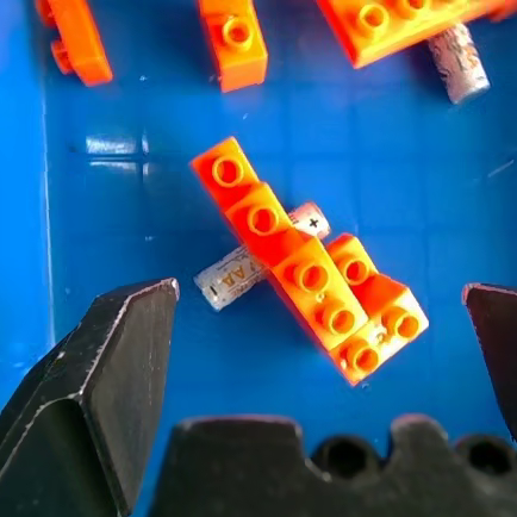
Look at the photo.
the battery at <455, 54> len (inches) = 1.0
distance camera to the battery at <455, 54> (inches) = 6.5
